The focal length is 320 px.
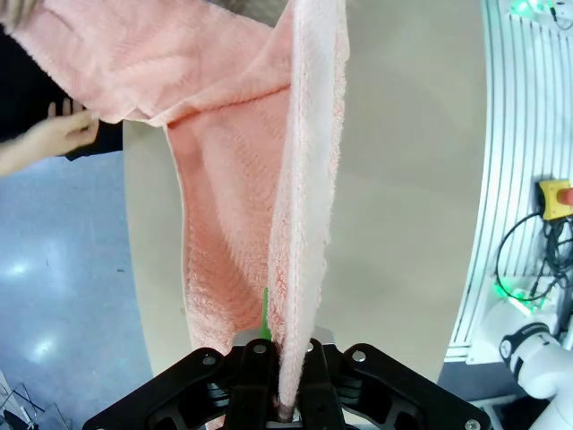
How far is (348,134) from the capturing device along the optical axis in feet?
1.515

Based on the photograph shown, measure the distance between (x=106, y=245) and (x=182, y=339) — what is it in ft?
4.057

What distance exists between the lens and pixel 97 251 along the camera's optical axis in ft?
5.179

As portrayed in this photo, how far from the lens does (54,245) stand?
1.616m

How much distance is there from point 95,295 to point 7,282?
1.000 m

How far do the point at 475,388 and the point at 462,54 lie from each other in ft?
6.777

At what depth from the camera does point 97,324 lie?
5.617 feet

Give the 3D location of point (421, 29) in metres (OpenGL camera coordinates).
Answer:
(0.207, 0.293, -0.407)

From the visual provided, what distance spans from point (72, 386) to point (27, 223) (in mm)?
1329

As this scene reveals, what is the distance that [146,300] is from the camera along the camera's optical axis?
575mm

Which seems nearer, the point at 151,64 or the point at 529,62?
the point at 151,64

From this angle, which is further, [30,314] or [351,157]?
[30,314]

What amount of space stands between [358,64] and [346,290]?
1.169 feet

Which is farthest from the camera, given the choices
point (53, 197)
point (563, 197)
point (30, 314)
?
point (30, 314)

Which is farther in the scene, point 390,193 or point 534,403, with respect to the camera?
point 534,403

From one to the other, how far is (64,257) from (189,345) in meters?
1.537

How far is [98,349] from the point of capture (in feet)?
5.799

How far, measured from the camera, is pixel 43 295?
173.3 centimetres

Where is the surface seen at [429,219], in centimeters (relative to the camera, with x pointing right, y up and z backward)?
(22.5, 0.2, -47.7)

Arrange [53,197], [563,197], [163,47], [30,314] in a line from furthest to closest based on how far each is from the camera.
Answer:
[30,314]
[53,197]
[563,197]
[163,47]

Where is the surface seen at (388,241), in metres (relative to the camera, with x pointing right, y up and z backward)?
(0.161, -0.033, -0.493)

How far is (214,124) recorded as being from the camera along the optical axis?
43.3 centimetres

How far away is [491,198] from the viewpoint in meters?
0.589
